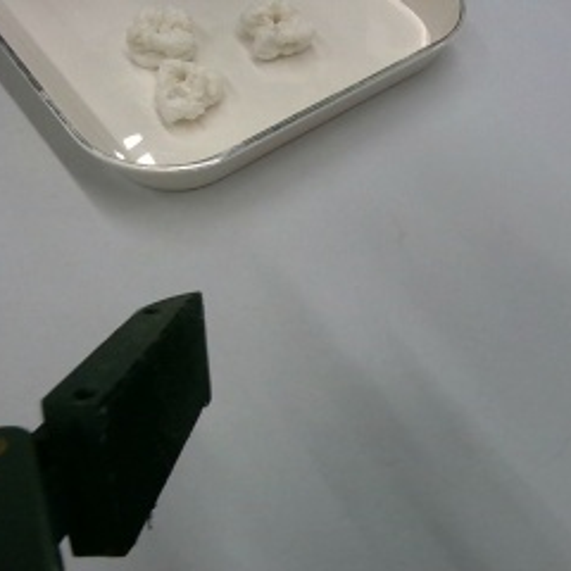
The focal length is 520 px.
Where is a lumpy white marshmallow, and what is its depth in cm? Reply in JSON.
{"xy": [158, 32], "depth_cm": 17.1}
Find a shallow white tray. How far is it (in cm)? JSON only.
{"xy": [60, 36], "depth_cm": 17.7}
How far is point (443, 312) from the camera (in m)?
0.15
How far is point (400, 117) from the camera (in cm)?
18.8
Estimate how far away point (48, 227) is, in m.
0.15
